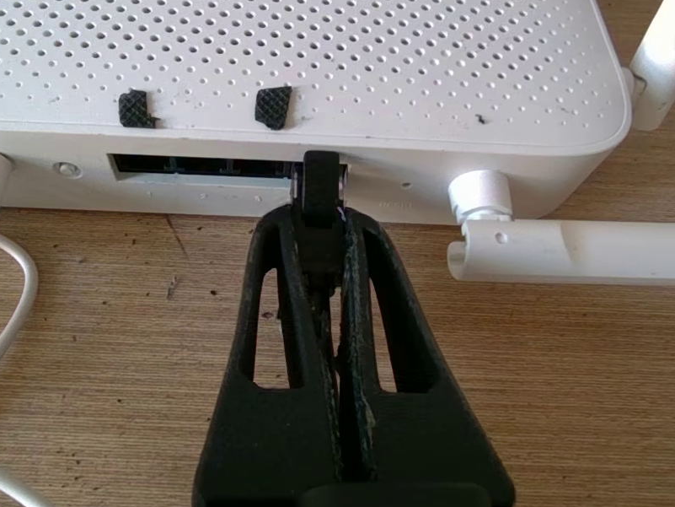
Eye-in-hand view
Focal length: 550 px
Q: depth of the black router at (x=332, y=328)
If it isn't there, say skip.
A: skip
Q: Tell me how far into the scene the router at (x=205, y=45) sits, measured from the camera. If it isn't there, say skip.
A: 0.124 m.
